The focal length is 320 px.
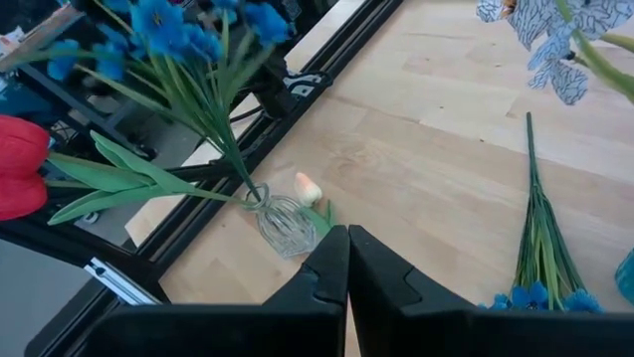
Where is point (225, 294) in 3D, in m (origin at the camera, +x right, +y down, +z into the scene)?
(-0.124, 0.157, 0.433)

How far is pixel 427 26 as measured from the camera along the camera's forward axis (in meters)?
0.58

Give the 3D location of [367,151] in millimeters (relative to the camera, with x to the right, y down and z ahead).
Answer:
(74, -39, 470)

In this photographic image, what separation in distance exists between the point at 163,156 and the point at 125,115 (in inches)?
17.51

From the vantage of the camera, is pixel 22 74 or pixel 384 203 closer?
pixel 384 203

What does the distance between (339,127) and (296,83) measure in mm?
118

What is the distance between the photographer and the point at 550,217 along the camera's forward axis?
1.025 ft

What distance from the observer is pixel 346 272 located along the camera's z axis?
0.07 m

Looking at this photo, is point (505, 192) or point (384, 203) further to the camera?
point (384, 203)

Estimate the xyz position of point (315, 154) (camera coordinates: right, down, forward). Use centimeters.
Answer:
(-0.3, -3.8, 51.4)

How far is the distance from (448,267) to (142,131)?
111.04 inches

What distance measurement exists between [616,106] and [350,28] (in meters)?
0.46

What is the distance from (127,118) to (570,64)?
2823 millimetres

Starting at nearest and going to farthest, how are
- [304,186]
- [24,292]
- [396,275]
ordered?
[396,275]
[304,186]
[24,292]

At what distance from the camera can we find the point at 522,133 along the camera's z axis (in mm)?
382

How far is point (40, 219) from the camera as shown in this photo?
370mm

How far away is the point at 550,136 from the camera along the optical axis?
1.200 ft

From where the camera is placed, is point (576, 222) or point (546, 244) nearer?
point (546, 244)

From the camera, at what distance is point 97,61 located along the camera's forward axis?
28.6 centimetres

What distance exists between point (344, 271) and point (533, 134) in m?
0.40

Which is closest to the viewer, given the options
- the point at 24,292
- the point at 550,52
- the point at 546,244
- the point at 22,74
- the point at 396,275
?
the point at 396,275

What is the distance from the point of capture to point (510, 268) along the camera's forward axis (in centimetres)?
30.9

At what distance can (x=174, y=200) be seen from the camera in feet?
1.96
